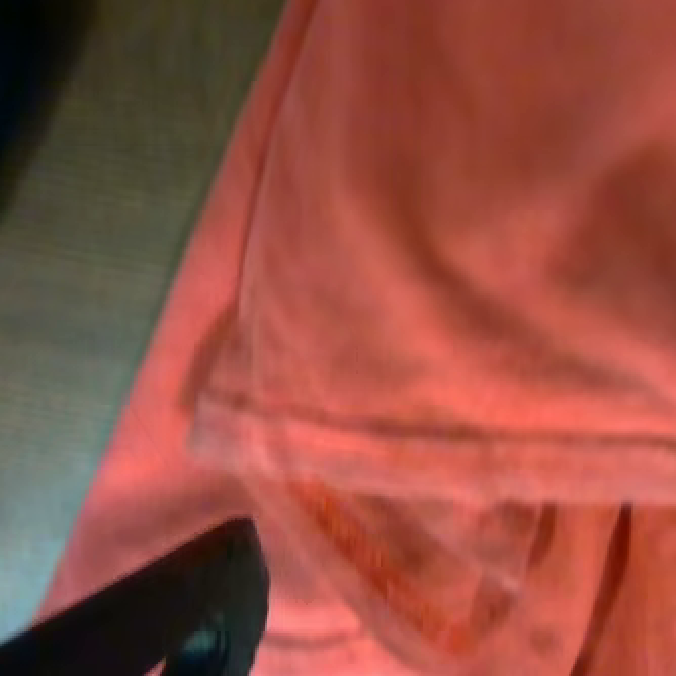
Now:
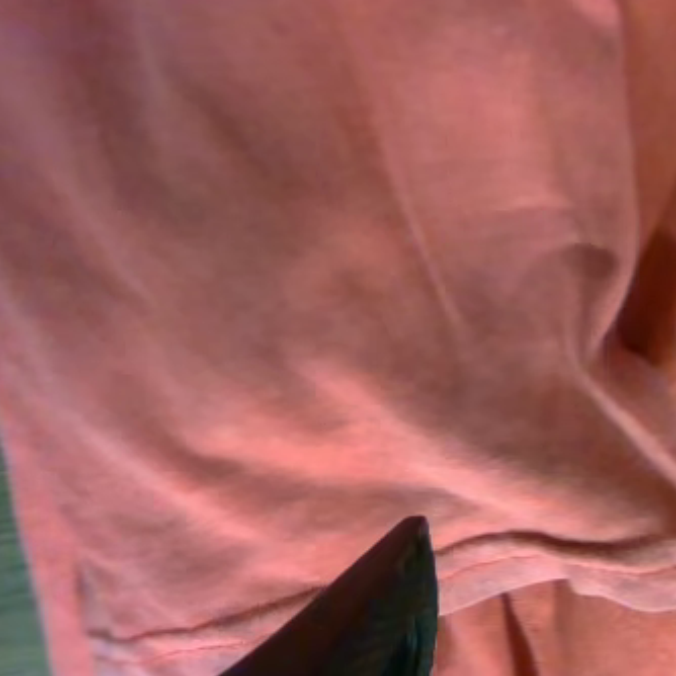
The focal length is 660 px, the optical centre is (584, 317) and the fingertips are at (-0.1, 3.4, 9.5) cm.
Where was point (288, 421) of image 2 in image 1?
[538, 256]
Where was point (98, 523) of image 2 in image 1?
[297, 287]
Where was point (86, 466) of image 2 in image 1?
[313, 224]
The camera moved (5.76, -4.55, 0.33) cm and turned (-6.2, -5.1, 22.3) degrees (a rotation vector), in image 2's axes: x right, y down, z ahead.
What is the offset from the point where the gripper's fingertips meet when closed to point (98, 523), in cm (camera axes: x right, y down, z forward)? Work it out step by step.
Match in image 1: (297, 287)
Lens distortion: small
Without the rotation = (297, 287) rotated by (6.2, 5.1, -22.3) degrees = (359, 316)
Parallax in x = 359 − 98 = 261 px
Pixels from centre = 359 − 584 = -225 px
Depth = (focal length × move right − pixels from centre × move ahead) / parallax = (660 × 5.76 − (-225) × 0.33) / 261 = (3801.6 − (-74.25)) / 261 = 3875.85 / 261 = 14.8 cm
Right of the camera ≈ -11.1 cm
Down from the camera ≈ 4.7 cm
From the fingertips = (right, down, depth) − fingertips = (-11.1, 4.7, 14.8) − (-0.1, 3.4, 9.5) = (-11.0, 1.3, 5.3) cm
Would closing now pinch that exact spot? no
